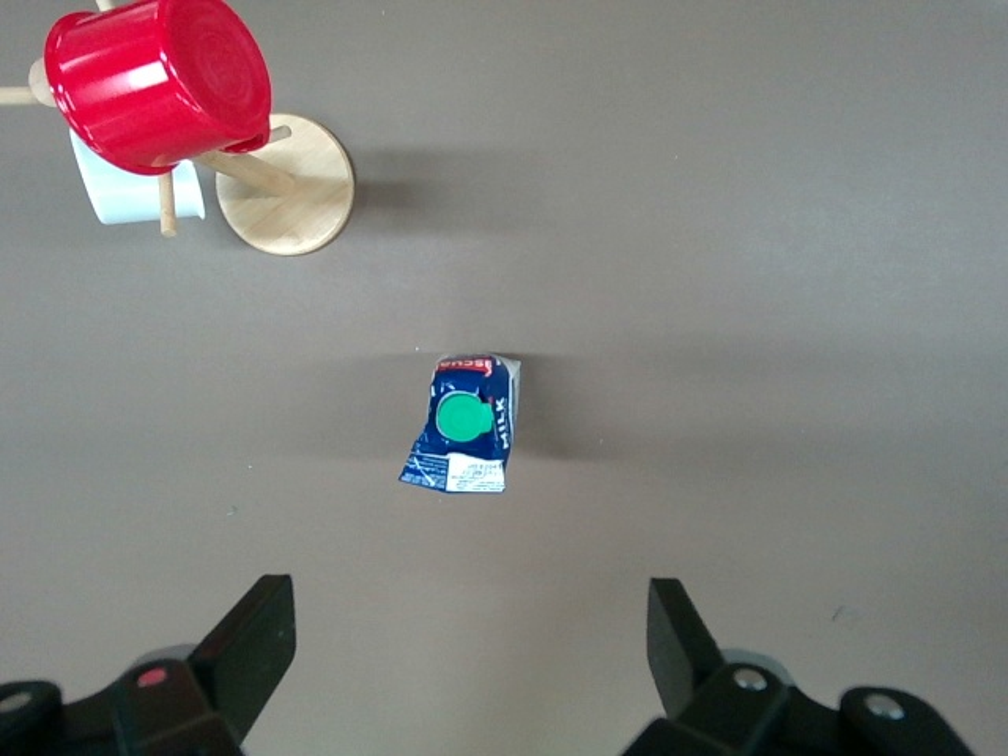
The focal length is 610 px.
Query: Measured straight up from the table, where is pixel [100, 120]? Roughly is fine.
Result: ~30 centimetres.
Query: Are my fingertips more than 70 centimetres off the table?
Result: No.
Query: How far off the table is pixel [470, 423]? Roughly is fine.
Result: ~19 centimetres.
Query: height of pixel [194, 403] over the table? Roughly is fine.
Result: ~0 centimetres.
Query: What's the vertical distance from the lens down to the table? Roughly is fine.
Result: ~58 centimetres.
